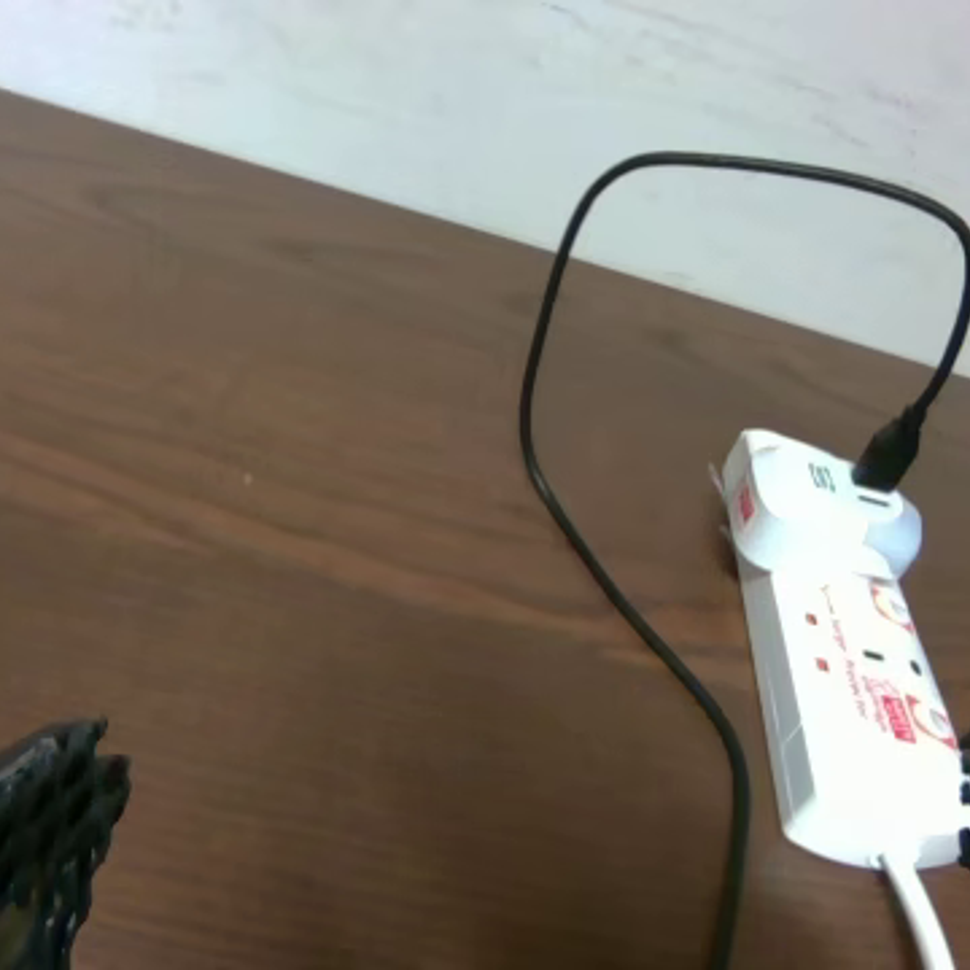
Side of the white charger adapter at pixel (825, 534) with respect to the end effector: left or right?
Right, that's it.
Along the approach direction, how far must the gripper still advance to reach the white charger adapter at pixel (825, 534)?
0.214 metres ahead.
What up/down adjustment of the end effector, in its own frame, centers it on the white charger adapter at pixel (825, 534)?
Shift 0.081 metres down.
